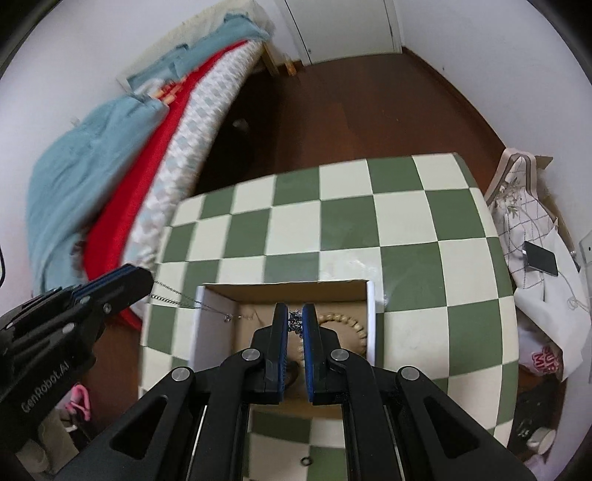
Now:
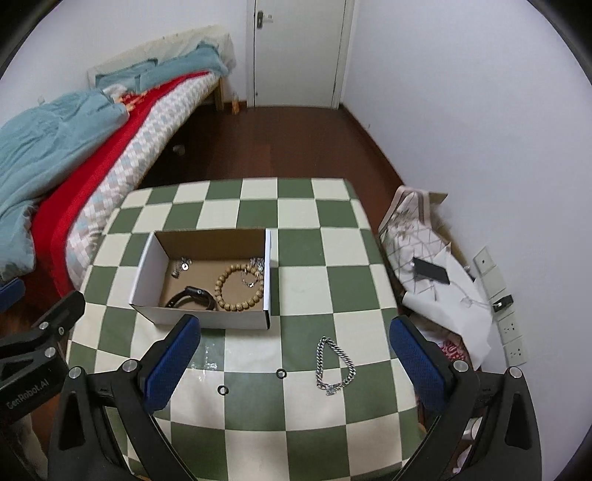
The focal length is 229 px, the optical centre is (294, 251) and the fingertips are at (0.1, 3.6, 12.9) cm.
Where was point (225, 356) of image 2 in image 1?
[311, 430]
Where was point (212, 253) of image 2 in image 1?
[292, 299]
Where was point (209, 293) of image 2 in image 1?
[297, 361]
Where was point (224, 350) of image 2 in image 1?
[311, 423]
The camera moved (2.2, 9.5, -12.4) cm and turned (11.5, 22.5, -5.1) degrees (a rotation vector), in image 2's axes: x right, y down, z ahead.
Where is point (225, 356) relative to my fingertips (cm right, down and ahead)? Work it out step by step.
Match in image 1: (311, 430)
Lens distortion: too large to triangulate
Estimated depth ≈ 27.0 cm
Right of the camera ≈ -9.2 cm
Down from the camera ≈ 14.0 cm
Offset = (right, down, depth) − fingertips = (-9.2, 14.0, 27.0) − (0.1, 3.6, 12.9) = (-9.3, 10.4, 14.1) cm
Is that point where the fingertips would close? no
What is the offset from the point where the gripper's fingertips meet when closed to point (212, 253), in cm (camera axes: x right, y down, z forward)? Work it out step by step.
Match in image 1: (292, 299)
Lens distortion: small
With the camera's turn undone = (292, 299) rotated by (-11.5, -22.5, 5.1) degrees = (185, 353)
Disparity in y = 353 − 253 = 100 px
Pixels from centre = 353 − 251 = 102 px
Depth = (focal length × move down − pixels from centre × move ahead) / disparity = (229 × 9.5 − 102 × (-12.4)) / 100 = (2175.5 − (-1264.8)) / 100 = 3440.3 / 100 = 34.4 cm
Right of the camera ≈ -12.8 cm
Down from the camera ≈ 0.3 cm
Offset = (right, down, depth) − fingertips = (-12.8, 0.3, 34.4) − (0.1, 3.6, 12.9) = (-12.9, -3.3, 21.5) cm
Is that point where the fingertips would close? no
